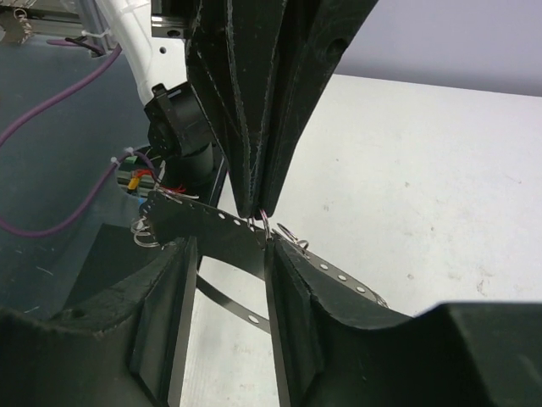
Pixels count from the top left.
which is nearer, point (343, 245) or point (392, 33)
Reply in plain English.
That would be point (343, 245).
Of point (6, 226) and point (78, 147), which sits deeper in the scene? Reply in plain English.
Probably point (78, 147).
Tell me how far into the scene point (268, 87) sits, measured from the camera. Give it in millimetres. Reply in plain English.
Maybe 133 mm.
